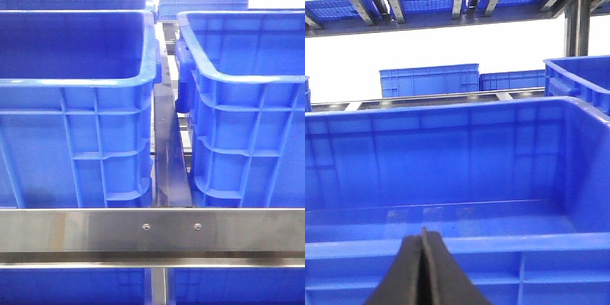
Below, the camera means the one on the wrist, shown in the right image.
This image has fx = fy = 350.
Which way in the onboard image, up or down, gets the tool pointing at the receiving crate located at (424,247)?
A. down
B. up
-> B. up
